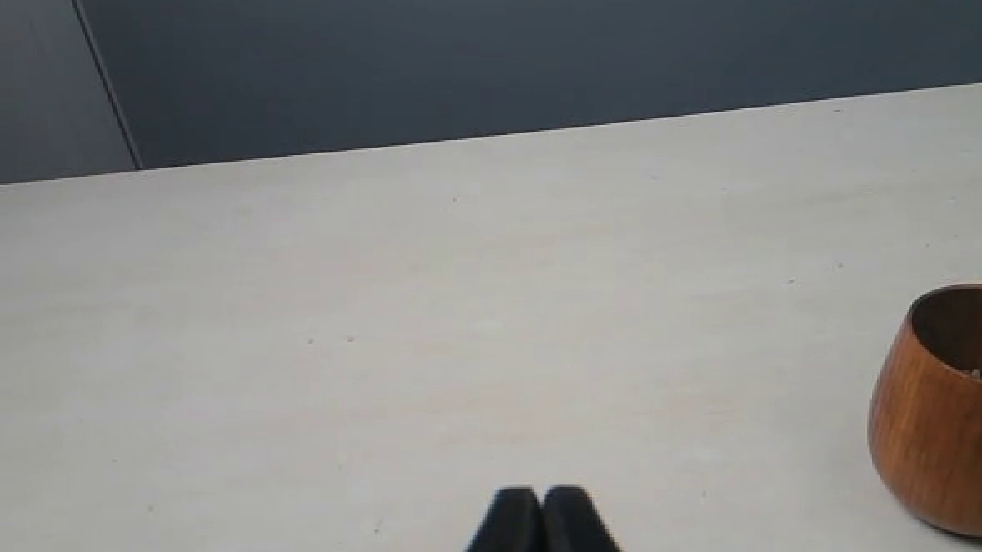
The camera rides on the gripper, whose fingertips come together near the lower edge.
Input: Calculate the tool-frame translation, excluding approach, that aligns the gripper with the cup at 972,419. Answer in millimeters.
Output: 145 mm to the right and 52 mm down.
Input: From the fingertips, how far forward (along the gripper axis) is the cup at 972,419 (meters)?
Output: 0.146 m.
